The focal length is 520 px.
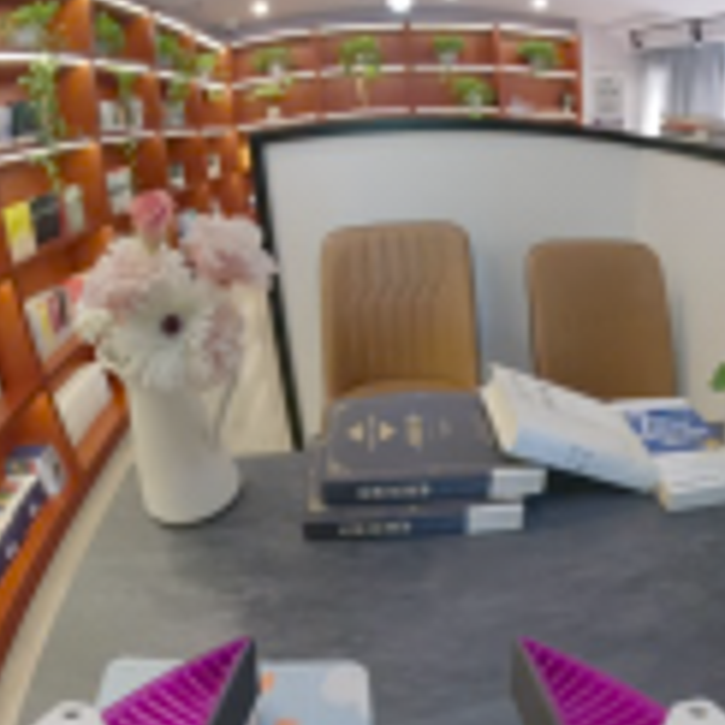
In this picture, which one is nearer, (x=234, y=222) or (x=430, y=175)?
(x=234, y=222)

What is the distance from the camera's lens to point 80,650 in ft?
1.329

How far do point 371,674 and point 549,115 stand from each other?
15.952ft

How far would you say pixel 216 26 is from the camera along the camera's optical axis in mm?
3622

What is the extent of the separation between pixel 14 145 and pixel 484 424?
201.2cm

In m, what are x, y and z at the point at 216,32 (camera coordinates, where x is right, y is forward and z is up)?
(-1.241, 3.665, 2.909)

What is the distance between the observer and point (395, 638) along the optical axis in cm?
41.4

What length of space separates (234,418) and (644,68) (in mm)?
4550

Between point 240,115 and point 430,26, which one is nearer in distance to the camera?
point 430,26

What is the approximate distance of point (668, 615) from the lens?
0.391 meters

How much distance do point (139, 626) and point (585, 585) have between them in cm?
45.0

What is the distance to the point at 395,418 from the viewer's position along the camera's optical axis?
0.621 metres

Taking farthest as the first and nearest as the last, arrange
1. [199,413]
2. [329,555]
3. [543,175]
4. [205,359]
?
[543,175], [199,413], [329,555], [205,359]

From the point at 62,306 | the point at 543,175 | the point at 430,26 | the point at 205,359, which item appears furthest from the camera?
the point at 430,26

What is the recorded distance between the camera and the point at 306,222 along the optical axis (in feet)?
4.845

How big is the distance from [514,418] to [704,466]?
276 mm

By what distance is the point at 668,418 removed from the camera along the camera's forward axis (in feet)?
2.105

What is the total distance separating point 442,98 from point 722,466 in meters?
4.453

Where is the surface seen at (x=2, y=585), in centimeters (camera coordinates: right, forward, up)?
(-121.8, 130.2, -68.1)

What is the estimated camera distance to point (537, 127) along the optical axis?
1.341 m

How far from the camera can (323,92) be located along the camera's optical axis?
4.194 meters

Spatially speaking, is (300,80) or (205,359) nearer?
(205,359)

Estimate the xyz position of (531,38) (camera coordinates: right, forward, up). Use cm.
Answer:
(147.0, 383.9, 302.1)
